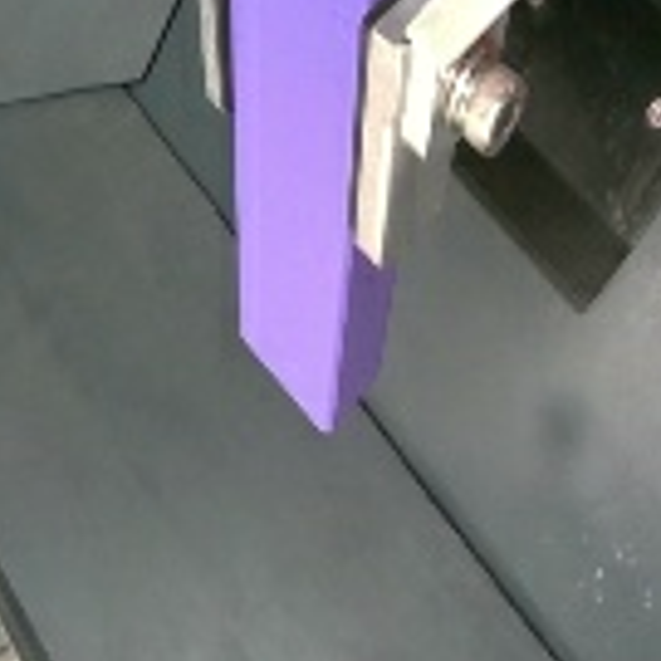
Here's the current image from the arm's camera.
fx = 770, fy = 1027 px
The z-distance from the camera to the point at (418,550) is 43 centimeters.
The point at (379,110) appears at a camera distance of 11 centimeters.
In the depth comparison of the point at (541,653) and the point at (31,164), the closer one is the point at (541,653).
The camera sees the point at (129,467) at a depth of 43 centimeters.
Of the point at (658,237) and the point at (315,448), the lower depth value goes to the point at (658,237).
